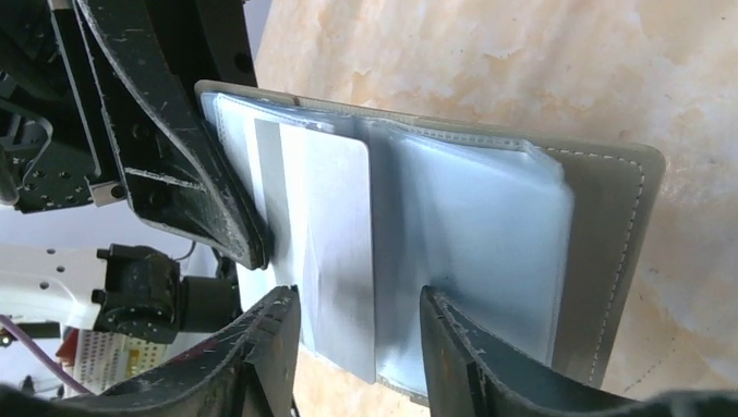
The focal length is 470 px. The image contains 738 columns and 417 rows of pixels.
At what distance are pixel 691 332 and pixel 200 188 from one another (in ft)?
0.576

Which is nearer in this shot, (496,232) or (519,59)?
(496,232)

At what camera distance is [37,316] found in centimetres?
41.4

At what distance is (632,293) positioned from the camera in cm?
16.3

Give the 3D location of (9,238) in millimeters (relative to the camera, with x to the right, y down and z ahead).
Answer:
(-534, 45, 691)

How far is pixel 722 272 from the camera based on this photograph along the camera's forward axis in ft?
0.462

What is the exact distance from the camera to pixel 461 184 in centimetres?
11.8

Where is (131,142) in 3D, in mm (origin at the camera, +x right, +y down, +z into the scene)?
(-97, -27, 193)

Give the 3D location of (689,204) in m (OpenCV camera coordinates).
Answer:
(0.104, -0.001, 0.152)

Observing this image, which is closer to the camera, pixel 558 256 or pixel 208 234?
pixel 558 256

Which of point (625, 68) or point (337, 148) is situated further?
point (625, 68)

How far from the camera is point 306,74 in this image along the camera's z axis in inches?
18.53

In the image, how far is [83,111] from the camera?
19.7cm

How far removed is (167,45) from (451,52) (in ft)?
0.504

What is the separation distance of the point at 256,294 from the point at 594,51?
0.168m

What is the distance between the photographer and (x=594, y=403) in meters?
0.063

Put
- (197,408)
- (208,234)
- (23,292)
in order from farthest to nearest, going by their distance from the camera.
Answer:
(23,292) > (208,234) > (197,408)

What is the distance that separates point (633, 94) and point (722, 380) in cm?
10.1

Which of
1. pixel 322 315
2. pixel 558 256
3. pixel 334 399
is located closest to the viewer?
pixel 558 256

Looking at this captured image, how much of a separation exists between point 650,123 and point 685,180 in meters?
0.025

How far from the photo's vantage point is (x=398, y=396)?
269 mm

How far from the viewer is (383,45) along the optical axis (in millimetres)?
346

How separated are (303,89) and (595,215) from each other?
1.325ft
